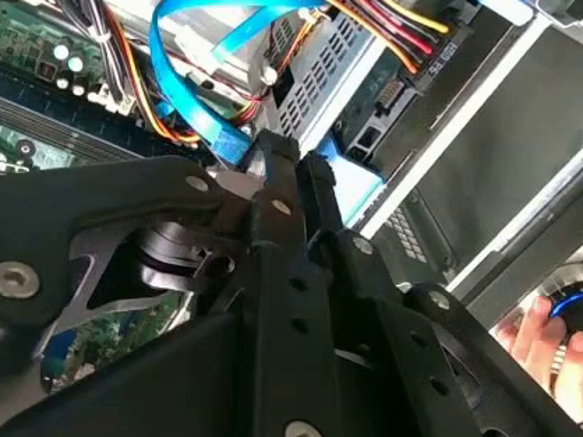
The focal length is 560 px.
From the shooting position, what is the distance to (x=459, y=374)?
0.363 ft

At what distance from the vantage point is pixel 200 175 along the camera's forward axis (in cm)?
11.4

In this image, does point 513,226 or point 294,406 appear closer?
point 294,406

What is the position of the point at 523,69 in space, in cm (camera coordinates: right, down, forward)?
(10.8, -7.0, 26.4)

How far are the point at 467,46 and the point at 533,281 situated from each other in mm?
95

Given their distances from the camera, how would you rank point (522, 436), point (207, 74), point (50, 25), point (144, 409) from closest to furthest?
point (144, 409)
point (522, 436)
point (207, 74)
point (50, 25)

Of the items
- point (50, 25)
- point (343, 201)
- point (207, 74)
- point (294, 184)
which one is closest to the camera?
point (294, 184)

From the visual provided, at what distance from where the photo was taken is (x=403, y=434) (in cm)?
8.0

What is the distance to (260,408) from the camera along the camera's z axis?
0.216 feet

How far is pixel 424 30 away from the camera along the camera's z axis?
0.564ft

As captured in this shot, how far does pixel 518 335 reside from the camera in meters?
0.480

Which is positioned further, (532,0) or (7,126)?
(7,126)

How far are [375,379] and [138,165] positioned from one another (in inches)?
2.26

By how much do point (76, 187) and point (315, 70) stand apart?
15.3 cm

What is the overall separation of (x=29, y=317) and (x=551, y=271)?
20.1 centimetres

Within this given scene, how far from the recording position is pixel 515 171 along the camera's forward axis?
250 mm

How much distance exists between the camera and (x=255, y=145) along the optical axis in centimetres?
14.5

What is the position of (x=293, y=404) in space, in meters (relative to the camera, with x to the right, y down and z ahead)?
(0.000, 0.023, 0.069)

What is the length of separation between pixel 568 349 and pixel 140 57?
392 millimetres

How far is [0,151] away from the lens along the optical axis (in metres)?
0.324

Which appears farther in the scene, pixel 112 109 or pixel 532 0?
pixel 112 109

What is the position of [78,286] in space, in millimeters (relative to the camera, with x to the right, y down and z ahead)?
(-36, 12, 92)
